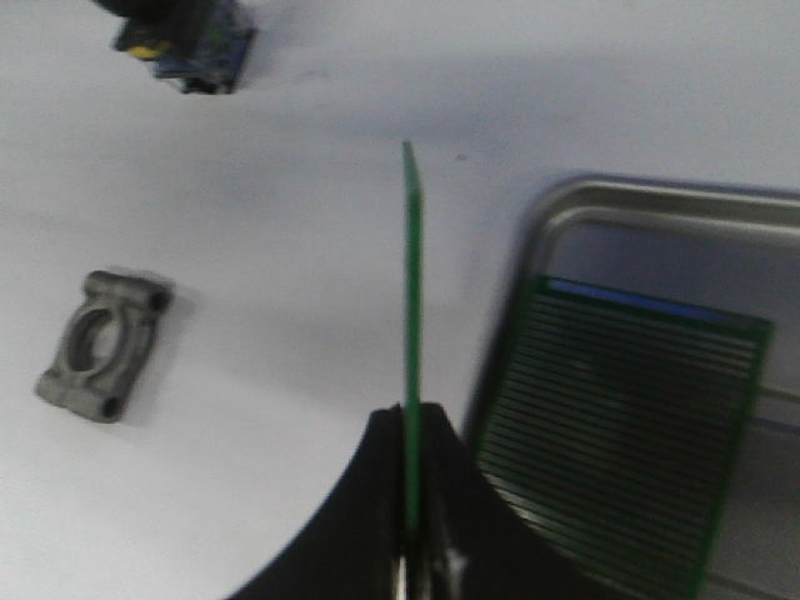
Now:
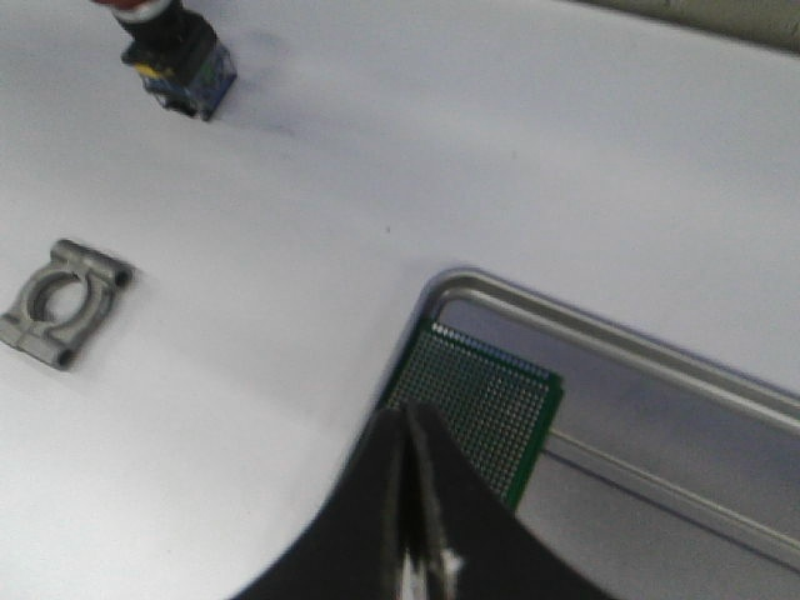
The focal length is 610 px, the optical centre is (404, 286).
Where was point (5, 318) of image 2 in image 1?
[46, 375]
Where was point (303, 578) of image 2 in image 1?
on the gripper
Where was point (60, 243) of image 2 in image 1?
[91, 276]
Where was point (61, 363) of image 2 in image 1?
[107, 414]
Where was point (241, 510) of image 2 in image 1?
hidden
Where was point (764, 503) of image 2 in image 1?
out of view
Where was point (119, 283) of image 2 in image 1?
[157, 307]
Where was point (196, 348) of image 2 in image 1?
[250, 367]
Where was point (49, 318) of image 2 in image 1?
[94, 363]
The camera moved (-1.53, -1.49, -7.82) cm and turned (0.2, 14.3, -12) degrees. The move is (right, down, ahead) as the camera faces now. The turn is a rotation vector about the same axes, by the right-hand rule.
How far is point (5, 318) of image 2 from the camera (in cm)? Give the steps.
In image 1: (46, 375)
Lens distortion: small
Without the rotation = (46, 375) rotated by (-0.2, -14.3, 12) degrees = (-214, 285)
Disparity in x = -214 - 5 = -219 px
Pixels from centre = -214 - 404 = -618 px
Depth = (focal length * move right - pixels from centre * move ahead) / disparity = (610 * (-1.53) - (-618) * (-7.82)) / (-219) = (-933.3 - 4832.76) / (-219) = -5766.06 / (-219) = 26.3 cm
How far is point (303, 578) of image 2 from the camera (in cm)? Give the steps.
In image 1: it moves with the camera, so can't triangulate
Estimated depth ~ 6.5 cm
